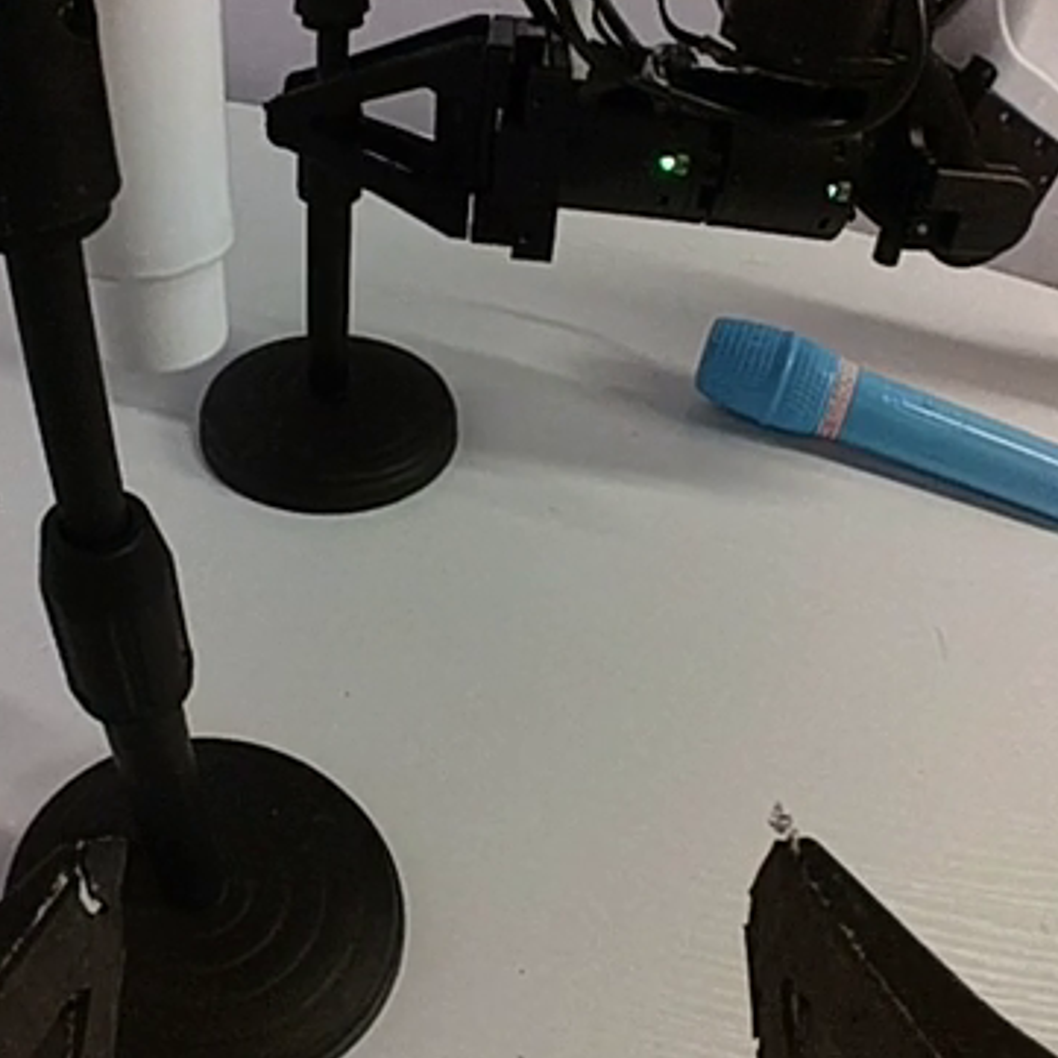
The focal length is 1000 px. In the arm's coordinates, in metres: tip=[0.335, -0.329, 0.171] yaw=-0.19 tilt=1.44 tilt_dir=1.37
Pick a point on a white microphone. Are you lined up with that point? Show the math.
White microphone: pixel (156, 259)
Where the gripper would land if lowered vertically: below the picture
Gap right in the picture ≈ -0.049 m
Gap up in the picture ≈ 0.102 m
Picture right, in the arm's axes = (cos(yaw), sin(yaw)) = (cos(-0.19), sin(-0.19)) = (0.982, -0.189)
Picture up, in the arm's axes = (-sin(yaw), cos(yaw)) = (0.189, 0.982)
Move = gap right * picture right + gap up * picture up = -0.049 * (0.982, -0.189) + 0.102 * (0.189, 0.982) = (-0.029, 0.109) m
Target = tip + move = (0.335, -0.329) + (-0.029, 0.109) = (0.306, -0.220) m
Length of the move = sqrt((-0.029)^2 + 0.109^2) = 0.113 m
Lined up (within 0.02 m)? 0.113 >= 0.02, so no
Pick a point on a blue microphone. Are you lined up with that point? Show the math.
Blue microphone: pixel (769, 376)
Where the gripper would land if lowered vertically: below the picture
Gap right in the picture ≈ 0.152 m
Gap up in the picture ≈ 0.310 m
Picture right, in the arm's axes = (cos(yaw), sin(yaw)) = (cos(-0.19), sin(-0.19)) = (0.982, -0.189)
Picture up, in the arm's axes = (-sin(yaw), cos(yaw)) = (0.189, 0.982)
Move = gap right * picture right + gap up * picture up = 0.152 * (0.982, -0.189) + 0.310 * (0.189, 0.982) = (0.208, 0.276) m
Target = tip + move = (0.335, -0.329) + (0.208, 0.276) = (0.543, -0.053) m
Length of the move = sqrt(0.208^2 + 0.276^2) = 0.346 m
Lined up (within 0.02 m)? 0.346 >= 0.02, so no
